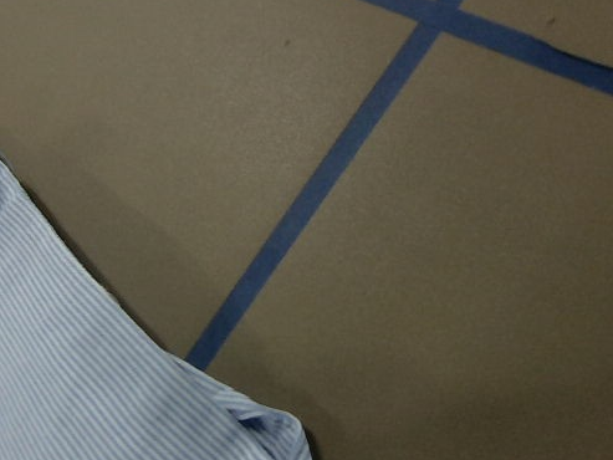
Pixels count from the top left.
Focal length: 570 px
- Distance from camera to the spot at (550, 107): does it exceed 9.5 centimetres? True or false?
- true
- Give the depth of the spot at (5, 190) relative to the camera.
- Close to 26.5 centimetres.
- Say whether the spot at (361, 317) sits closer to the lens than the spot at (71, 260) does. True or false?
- true
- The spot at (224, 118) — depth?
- Maybe 24.5 centimetres.
